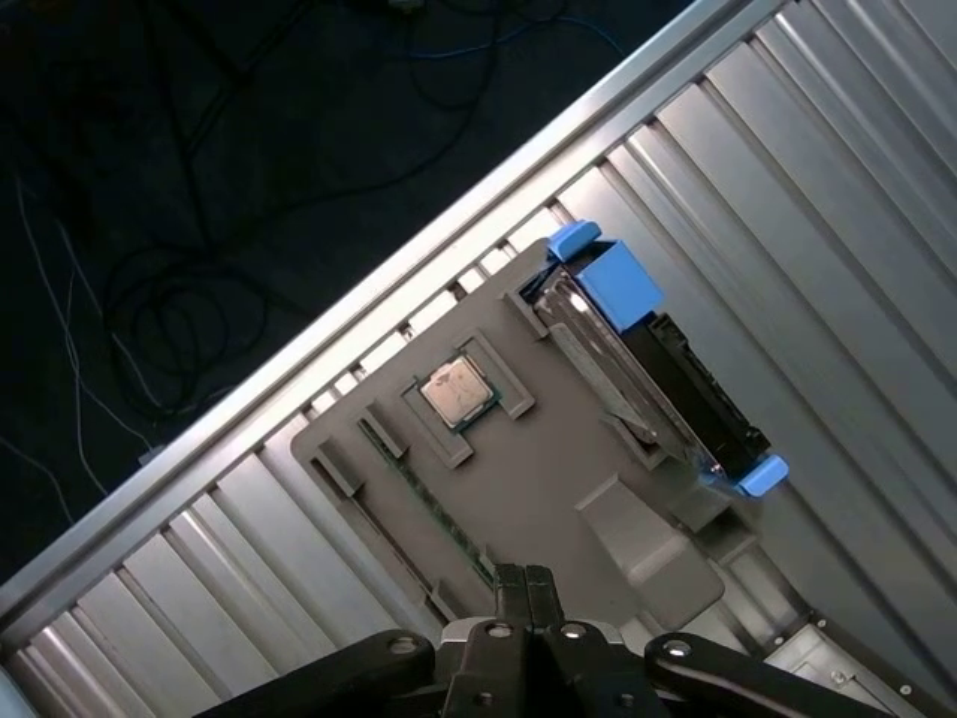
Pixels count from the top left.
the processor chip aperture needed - 0.03 m
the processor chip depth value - 0.35 m
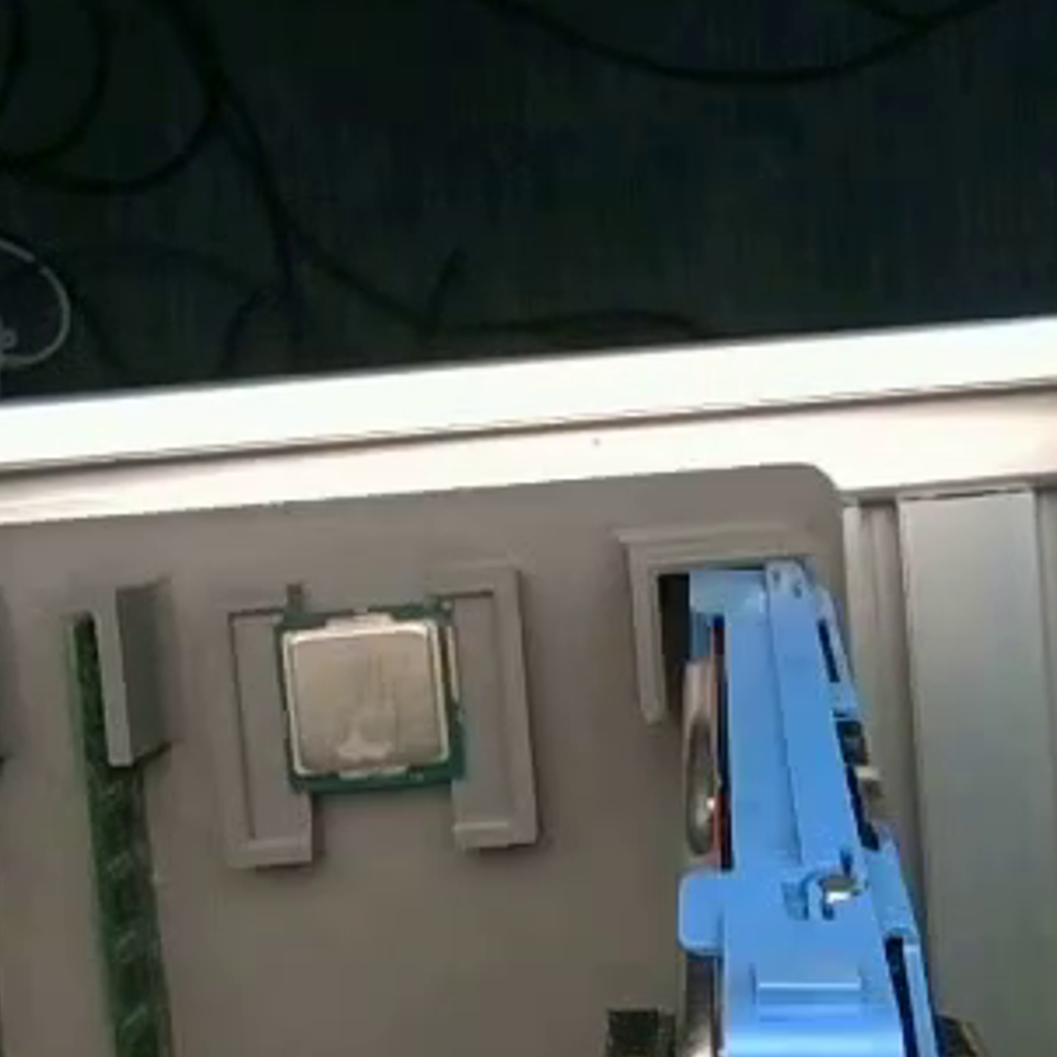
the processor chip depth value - 0.29 m
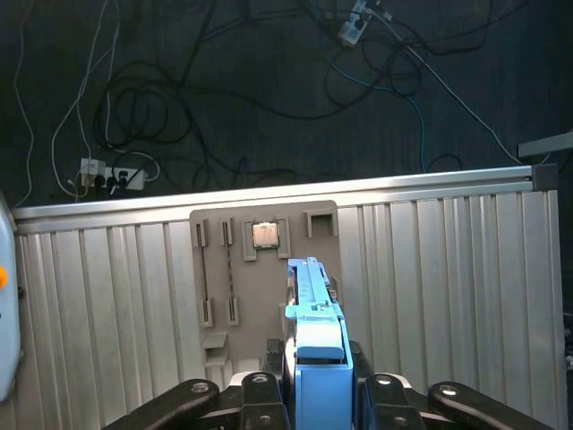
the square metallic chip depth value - 0.49 m
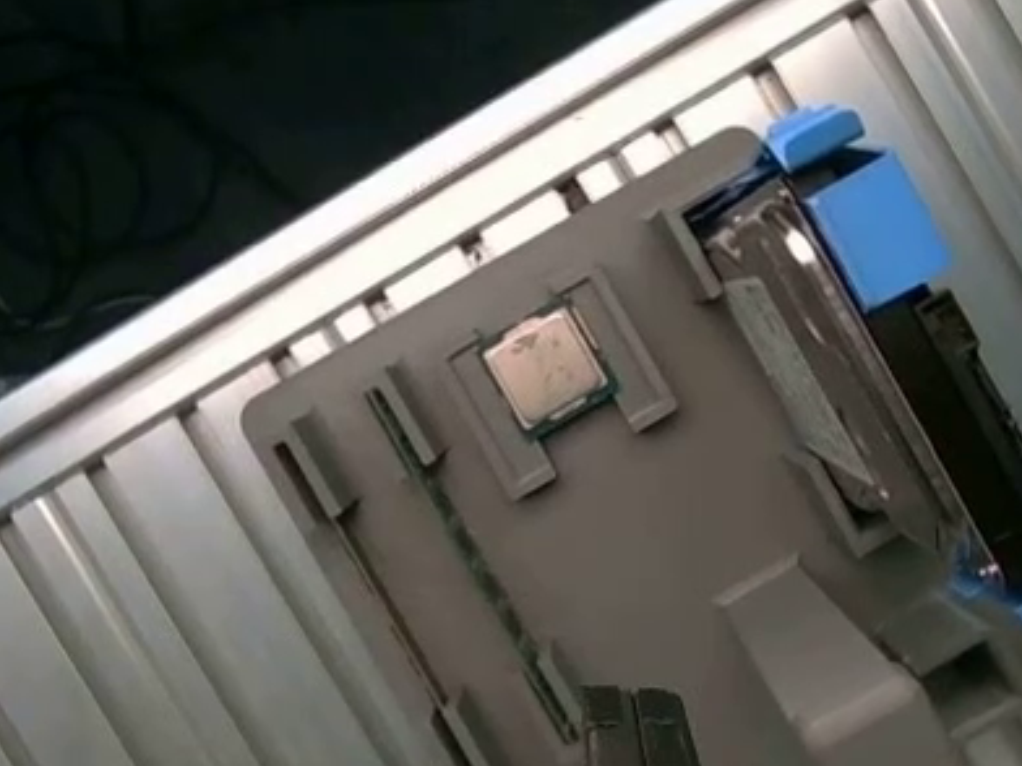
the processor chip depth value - 0.35 m
